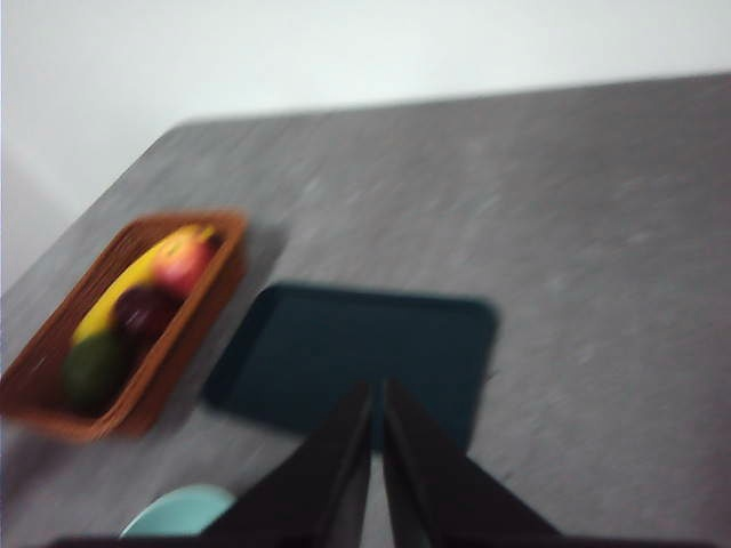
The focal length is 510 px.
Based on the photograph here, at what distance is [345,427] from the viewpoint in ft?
0.315

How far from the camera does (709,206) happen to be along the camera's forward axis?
0.466 m

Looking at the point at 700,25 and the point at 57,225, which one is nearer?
the point at 700,25

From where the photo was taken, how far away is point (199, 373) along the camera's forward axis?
1.740 ft

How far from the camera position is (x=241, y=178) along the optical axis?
77.1 centimetres

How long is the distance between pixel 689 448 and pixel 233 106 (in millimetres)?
818

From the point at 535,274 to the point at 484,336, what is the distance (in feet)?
0.268

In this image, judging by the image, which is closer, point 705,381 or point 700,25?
point 705,381

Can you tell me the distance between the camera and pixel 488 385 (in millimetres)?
418

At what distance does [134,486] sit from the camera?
1.524 ft

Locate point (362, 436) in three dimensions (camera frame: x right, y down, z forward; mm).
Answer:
(-2, 32, 99)

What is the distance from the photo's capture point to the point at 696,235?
1.476 feet

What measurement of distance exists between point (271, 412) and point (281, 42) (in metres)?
0.555

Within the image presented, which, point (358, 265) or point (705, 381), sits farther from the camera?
point (358, 265)

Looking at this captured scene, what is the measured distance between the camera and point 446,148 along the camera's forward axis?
655mm

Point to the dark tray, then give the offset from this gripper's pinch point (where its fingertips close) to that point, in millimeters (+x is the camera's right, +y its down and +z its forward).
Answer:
[355, 357], offset (-18, 50, 353)

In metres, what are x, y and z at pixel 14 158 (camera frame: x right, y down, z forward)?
(-0.801, -0.254, 1.147)

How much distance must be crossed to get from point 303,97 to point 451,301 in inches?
19.68
